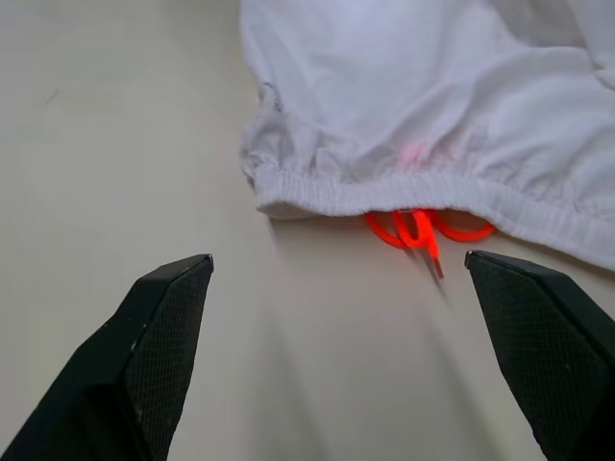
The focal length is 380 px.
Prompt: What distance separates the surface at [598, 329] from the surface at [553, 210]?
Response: 17.0 centimeters.

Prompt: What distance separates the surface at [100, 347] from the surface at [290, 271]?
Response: 12.4 centimeters.

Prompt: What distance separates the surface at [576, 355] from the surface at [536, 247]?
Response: 16.2 centimeters.

